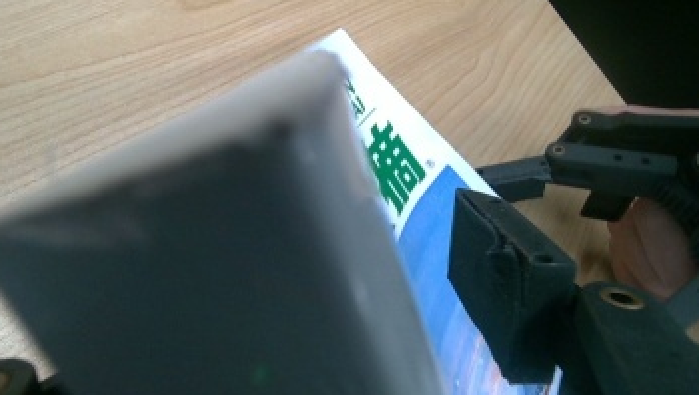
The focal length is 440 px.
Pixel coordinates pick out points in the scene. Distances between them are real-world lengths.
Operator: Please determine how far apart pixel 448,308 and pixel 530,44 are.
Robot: 8.7 inches
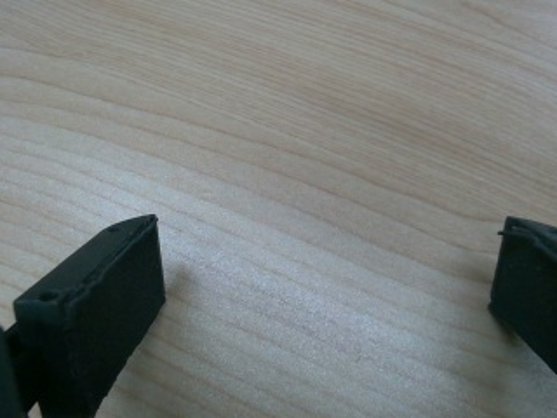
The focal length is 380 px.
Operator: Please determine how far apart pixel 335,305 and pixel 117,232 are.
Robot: 2.1 inches
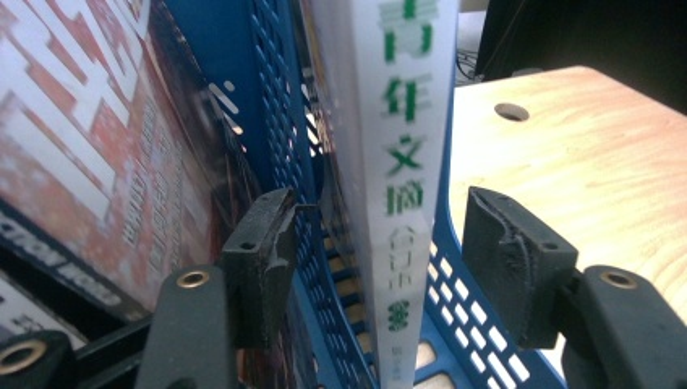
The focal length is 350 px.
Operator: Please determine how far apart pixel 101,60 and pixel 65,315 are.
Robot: 2.3 inches
